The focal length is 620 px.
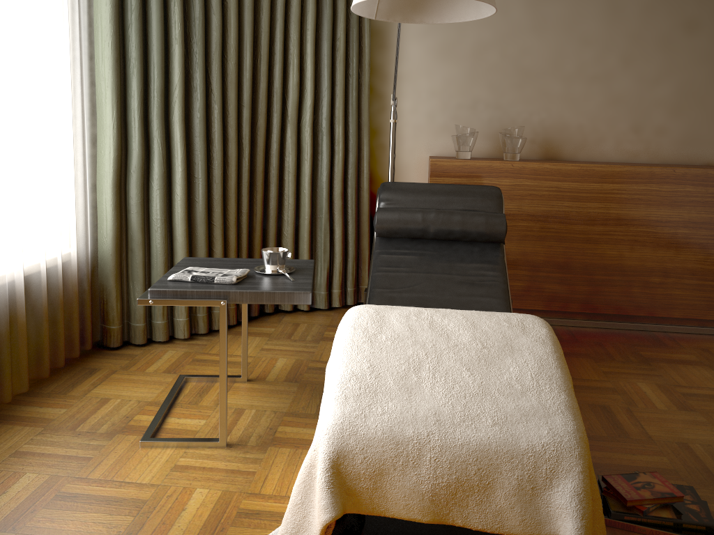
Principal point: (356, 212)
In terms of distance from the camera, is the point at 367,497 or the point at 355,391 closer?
the point at 367,497

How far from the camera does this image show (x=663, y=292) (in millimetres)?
3321

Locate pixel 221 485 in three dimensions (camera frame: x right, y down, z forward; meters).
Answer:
(-0.39, 0.79, 1.79)

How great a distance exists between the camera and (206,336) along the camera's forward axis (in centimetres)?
305

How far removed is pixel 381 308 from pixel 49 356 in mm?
1429

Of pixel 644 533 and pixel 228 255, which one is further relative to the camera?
pixel 228 255

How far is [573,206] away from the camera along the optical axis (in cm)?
331

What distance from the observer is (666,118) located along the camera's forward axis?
3625 millimetres

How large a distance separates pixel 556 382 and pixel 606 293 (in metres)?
2.03

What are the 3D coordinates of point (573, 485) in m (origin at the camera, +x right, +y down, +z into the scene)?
(0.46, 0.59, 1.32)

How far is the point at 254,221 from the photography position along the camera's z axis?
327 cm

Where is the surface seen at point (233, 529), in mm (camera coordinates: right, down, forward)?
(-319, 823, 1597)

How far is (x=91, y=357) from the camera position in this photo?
274 cm

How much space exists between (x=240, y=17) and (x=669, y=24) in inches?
96.1

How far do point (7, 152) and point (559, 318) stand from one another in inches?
110

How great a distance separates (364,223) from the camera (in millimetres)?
3630

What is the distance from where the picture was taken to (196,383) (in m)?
2.49

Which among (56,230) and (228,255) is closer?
(56,230)

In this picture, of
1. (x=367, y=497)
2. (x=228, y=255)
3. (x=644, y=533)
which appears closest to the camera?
(x=367, y=497)

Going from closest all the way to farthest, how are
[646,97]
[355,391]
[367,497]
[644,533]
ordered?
[367,497] < [355,391] < [644,533] < [646,97]

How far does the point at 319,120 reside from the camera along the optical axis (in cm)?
341

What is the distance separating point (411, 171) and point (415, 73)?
1.96ft

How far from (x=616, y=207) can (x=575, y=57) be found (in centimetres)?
96
